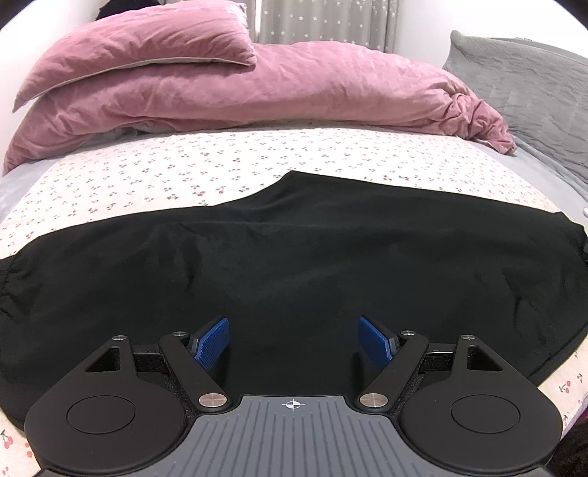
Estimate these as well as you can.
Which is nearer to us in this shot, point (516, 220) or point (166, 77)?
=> Point (516, 220) is closer to the camera.
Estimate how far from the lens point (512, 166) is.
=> Looks like 62.9 cm.
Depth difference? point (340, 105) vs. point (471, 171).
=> Close to 8.2 cm.
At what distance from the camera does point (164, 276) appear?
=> The camera is 18.2 cm from point (164, 276).
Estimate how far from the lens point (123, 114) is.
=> About 45.9 cm.
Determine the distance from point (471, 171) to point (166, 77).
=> They're about 70.8 cm apart.
